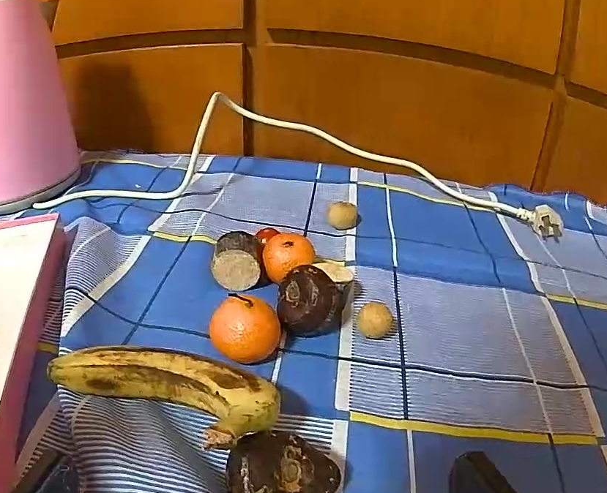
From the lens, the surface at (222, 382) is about 7.8 in away.
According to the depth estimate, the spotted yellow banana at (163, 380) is 8.1 in from the camera.
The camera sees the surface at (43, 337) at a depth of 9.8 in.
